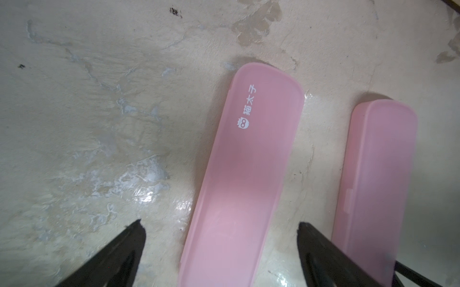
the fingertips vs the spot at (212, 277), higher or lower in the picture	higher
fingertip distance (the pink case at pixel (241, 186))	5.6 centimeters
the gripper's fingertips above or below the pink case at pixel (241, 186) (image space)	below
